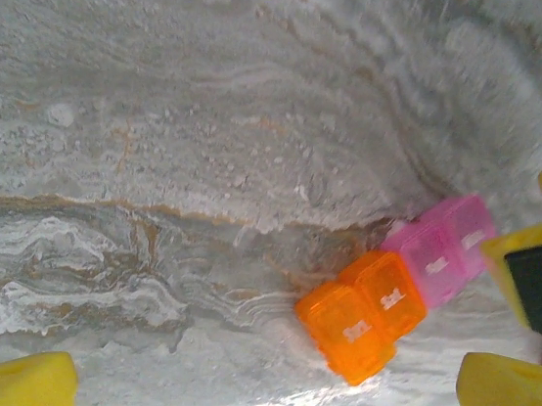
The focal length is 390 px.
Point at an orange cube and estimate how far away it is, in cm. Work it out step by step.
Location: (344, 327)
Opposite edges: (320, 286), (374, 373)
Apparent size = sqrt((374 - 320)^2 + (373 - 286)^2) = 102 px
Real size: about 4.8 cm
Depth = focal length * real size / apparent size = 390 * 4.8 / 102 = 18.4 cm
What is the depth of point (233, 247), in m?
0.187
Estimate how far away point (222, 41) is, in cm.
18.2
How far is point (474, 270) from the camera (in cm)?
20.0
